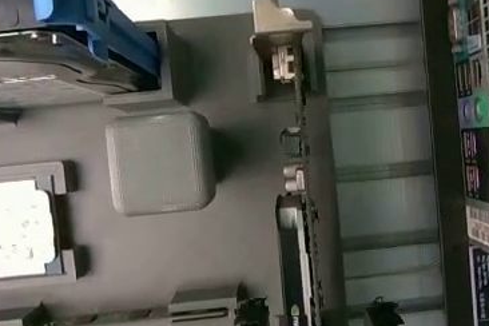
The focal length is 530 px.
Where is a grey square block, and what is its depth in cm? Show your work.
Pixel: (160, 152)
Opposite edges: (110, 169), (211, 158)
Apparent span = √((211 - 110)² + (169 - 158)²) = 102 px
Real span ≈ 2.9 cm
Depth = focal length × real span / apparent span = 530 × 2.9 / 102 = 15.1 cm
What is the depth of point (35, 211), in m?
0.273
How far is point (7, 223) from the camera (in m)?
0.273
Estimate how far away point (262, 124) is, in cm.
29.0
